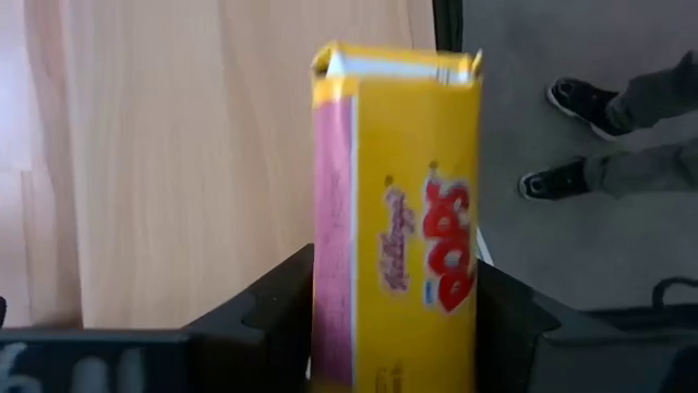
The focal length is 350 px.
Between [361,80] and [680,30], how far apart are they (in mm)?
1660

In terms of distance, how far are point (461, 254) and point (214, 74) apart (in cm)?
18.3

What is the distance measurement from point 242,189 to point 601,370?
183 millimetres

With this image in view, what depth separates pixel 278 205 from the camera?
20.0 cm

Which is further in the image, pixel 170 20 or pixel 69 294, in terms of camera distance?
pixel 69 294

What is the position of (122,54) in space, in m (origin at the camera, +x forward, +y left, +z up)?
(0.201, 0.132, 0.084)

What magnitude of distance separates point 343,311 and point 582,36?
4.816 feet

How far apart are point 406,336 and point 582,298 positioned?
1399 millimetres

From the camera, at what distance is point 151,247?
0.653 ft

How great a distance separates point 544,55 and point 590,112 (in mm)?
252

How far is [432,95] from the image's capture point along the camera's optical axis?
7.0cm

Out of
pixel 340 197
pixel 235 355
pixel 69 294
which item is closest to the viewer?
pixel 235 355

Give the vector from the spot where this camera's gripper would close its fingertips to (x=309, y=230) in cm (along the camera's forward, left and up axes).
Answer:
(9.0, 3.4, 0.1)

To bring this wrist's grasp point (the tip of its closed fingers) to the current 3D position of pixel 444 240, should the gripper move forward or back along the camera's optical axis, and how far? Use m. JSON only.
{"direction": "back", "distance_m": 0.039}

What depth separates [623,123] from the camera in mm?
1004

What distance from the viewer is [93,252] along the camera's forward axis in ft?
0.654

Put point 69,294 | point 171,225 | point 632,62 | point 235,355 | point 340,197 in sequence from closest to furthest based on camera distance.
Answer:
point 235,355, point 340,197, point 171,225, point 69,294, point 632,62

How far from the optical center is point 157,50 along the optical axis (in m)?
0.201

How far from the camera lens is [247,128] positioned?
0.201 m

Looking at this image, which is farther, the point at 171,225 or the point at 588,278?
the point at 588,278

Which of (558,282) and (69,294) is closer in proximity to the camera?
(69,294)

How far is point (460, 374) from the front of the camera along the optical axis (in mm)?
73

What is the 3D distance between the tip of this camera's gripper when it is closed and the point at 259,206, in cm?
11.1

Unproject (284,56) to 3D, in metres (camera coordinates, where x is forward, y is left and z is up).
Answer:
(0.201, 0.038, 0.082)

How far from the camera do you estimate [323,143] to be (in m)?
0.074

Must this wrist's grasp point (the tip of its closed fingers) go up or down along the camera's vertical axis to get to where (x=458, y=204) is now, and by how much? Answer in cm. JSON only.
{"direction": "up", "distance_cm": 1.8}

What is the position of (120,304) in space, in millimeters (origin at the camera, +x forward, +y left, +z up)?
(198, 131, -59)
